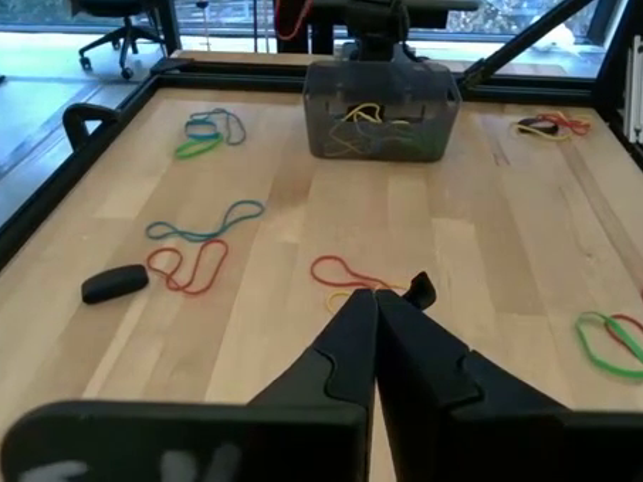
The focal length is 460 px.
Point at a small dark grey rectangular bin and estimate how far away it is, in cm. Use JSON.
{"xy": [381, 99], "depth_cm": 67.5}
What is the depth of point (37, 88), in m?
2.84
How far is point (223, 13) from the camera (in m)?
2.96
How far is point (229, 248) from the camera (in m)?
0.47
